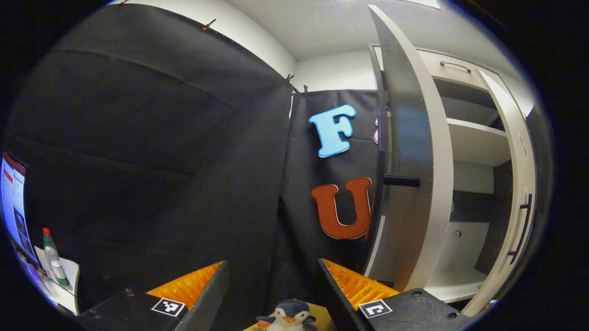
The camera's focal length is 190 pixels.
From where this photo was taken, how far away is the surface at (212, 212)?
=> Roughly 27.5 inches from the viewpoint.
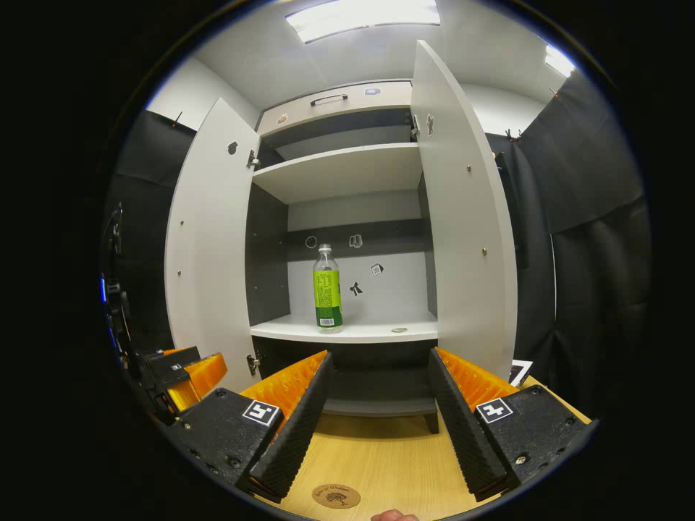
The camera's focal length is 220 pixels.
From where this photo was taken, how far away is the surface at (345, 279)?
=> Roughly 28.1 inches from the viewpoint.
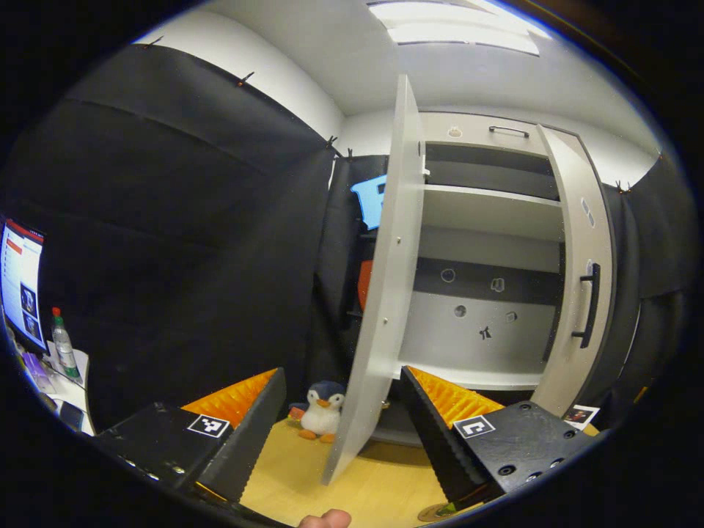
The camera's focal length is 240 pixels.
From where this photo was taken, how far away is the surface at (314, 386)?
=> Roughly 22.8 inches from the viewpoint.
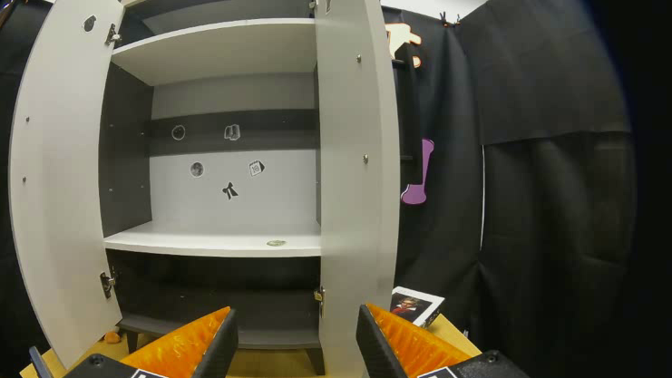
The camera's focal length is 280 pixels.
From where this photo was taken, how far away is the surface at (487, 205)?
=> Roughly 46.4 inches from the viewpoint.
